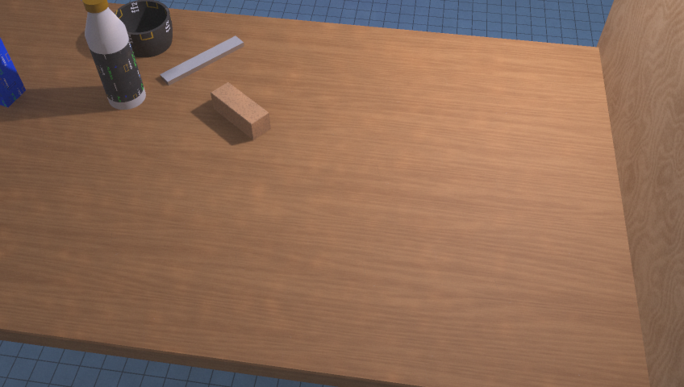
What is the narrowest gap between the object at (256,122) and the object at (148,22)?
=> ~15.3 cm
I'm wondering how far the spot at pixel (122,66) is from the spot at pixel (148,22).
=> ~19.9 cm
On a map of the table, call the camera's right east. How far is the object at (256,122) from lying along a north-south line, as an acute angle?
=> ~45°
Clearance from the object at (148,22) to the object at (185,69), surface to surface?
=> ~4.7 cm
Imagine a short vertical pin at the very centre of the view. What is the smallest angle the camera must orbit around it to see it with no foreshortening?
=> ~51°
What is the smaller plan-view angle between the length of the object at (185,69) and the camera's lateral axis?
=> ~41°
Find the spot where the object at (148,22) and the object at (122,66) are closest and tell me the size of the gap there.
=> ~5.7 cm
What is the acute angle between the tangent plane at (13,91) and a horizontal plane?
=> ~90°
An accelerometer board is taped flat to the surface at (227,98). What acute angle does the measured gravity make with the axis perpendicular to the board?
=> ~1°
